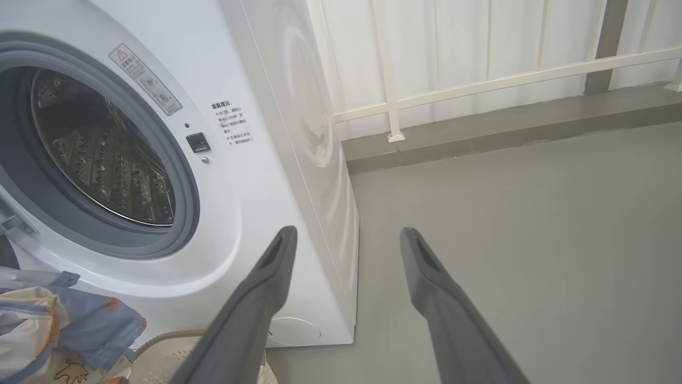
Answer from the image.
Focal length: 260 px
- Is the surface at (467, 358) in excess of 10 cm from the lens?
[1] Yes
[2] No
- [2] No
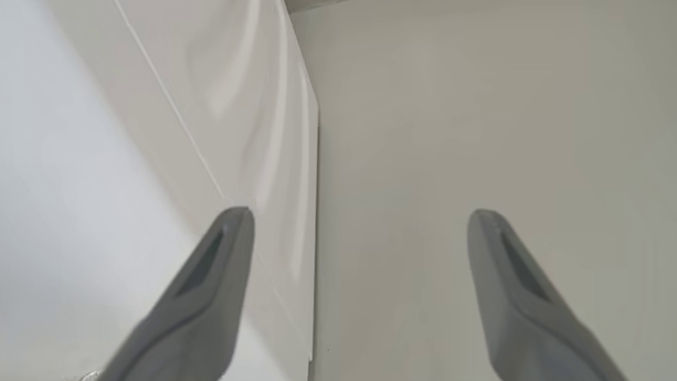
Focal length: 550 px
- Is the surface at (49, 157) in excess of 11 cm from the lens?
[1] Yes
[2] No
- [1] Yes
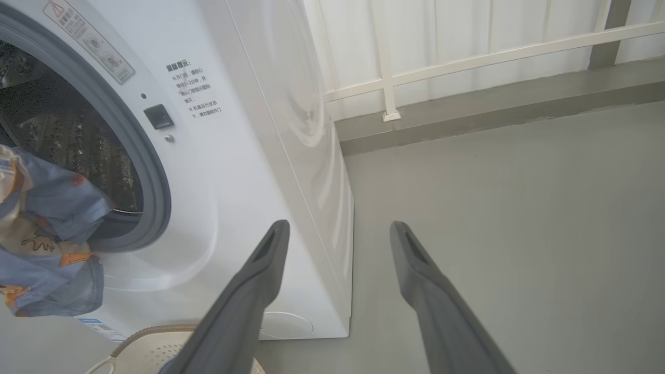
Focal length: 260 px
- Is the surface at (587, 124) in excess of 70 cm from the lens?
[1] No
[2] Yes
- [2] Yes
